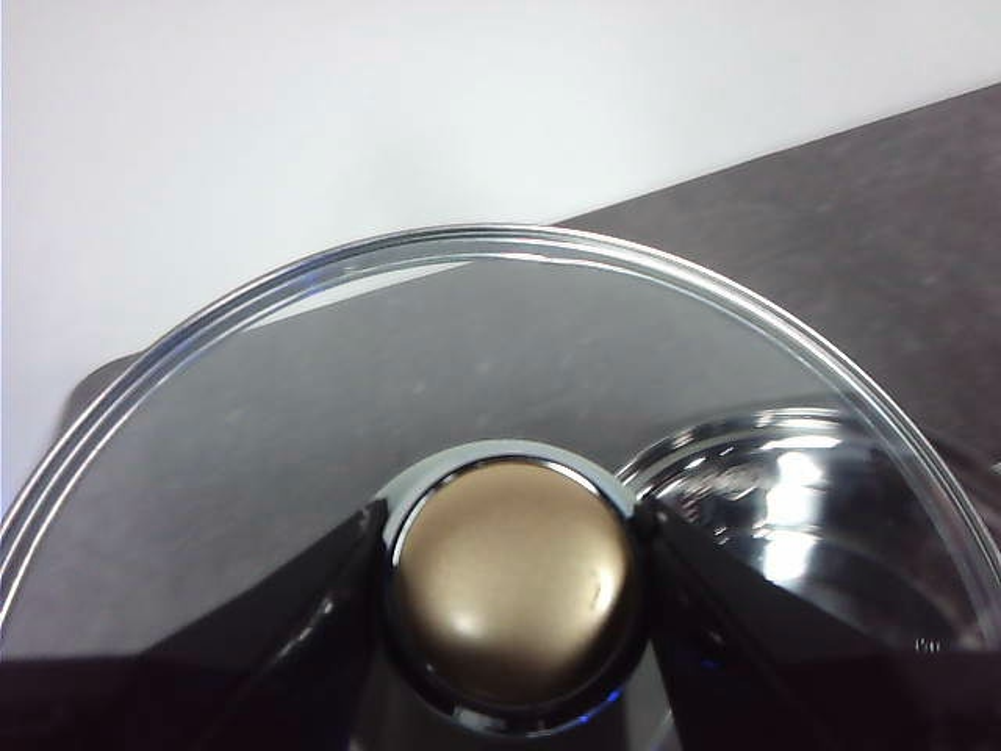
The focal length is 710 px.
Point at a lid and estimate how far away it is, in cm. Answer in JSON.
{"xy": [252, 441], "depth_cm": 57.7}
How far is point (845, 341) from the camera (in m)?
0.605
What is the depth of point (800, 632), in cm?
8.2
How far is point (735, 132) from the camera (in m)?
0.771
